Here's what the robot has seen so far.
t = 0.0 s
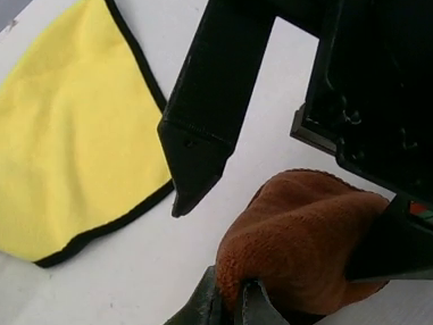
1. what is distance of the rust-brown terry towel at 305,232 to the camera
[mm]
154 mm
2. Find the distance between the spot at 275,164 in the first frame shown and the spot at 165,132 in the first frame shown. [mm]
233 mm
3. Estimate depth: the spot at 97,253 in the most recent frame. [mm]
380 mm
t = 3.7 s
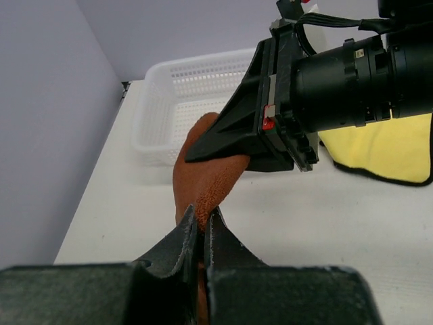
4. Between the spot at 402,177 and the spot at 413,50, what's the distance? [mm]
395 mm
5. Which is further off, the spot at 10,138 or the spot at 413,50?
The spot at 10,138
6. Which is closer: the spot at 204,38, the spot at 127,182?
The spot at 127,182
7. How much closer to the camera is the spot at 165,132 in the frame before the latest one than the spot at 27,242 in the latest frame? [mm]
344 mm
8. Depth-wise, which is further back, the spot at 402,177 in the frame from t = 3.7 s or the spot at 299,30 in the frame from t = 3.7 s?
The spot at 402,177 in the frame from t = 3.7 s
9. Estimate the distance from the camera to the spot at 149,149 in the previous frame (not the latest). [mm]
406 mm
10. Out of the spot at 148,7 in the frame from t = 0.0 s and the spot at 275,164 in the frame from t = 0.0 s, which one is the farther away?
The spot at 148,7 in the frame from t = 0.0 s
